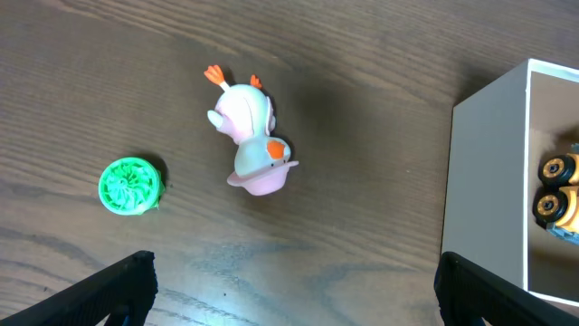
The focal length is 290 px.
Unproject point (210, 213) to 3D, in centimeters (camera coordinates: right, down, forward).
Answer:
(-7.9, 4.8, 28.6)

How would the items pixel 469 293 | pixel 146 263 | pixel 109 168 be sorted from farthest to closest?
pixel 109 168
pixel 146 263
pixel 469 293

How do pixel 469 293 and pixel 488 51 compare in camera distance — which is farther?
pixel 488 51

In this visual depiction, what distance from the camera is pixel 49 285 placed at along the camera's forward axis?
0.259 m

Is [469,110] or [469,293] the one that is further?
[469,110]

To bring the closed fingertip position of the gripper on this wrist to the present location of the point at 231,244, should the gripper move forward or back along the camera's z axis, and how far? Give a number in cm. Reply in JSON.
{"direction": "forward", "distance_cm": 18.7}

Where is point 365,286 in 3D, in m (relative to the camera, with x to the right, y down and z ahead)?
(0.071, 0.120, 0.285)

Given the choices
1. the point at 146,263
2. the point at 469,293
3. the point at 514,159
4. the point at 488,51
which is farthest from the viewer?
the point at 488,51

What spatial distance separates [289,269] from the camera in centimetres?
28.2

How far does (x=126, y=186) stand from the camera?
257mm

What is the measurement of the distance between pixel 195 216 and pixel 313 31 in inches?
9.68

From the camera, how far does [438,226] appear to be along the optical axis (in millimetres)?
306

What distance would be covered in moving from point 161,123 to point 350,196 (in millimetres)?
209

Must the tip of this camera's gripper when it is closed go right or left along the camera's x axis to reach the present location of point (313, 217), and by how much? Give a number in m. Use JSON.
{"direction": "right", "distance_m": 0.023}

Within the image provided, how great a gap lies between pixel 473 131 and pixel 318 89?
0.164 meters

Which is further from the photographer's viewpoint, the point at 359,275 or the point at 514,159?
the point at 359,275

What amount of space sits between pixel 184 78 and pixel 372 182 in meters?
0.230

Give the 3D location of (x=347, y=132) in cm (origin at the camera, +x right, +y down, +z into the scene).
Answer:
(6.1, -3.4, 32.0)

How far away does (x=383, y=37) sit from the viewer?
35.1cm

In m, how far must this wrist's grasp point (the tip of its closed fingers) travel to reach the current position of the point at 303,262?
0.200

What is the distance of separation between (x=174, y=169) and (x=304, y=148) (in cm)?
13.4

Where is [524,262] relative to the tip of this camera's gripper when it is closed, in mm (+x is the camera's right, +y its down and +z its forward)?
(157, 32, 100)

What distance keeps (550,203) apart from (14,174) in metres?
0.540

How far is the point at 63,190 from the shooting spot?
278 mm

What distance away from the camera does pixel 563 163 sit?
0.306m

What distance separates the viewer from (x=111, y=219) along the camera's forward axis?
276 millimetres

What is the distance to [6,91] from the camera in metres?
0.294
